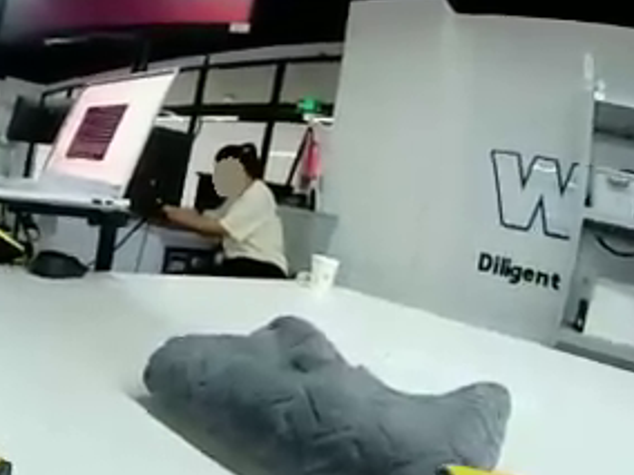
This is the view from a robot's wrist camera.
Query: Where along the depth axis is the laptop at (x=83, y=134), counting from the camera?
A) 289 millimeters B) 487 millimeters C) 172 millimeters D) 819 millimeters
Result: D
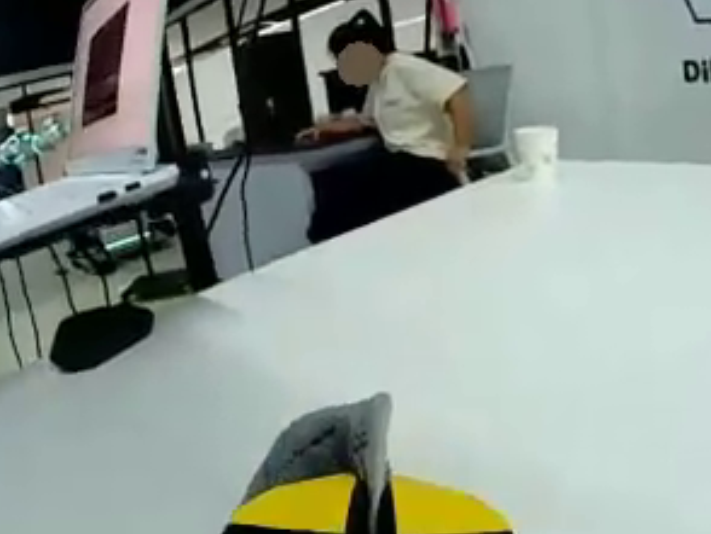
Query: Where along the depth axis is the cup at (x=535, y=151), counting from the camera?
A) 743 millimeters B) 517 millimeters
Result: A
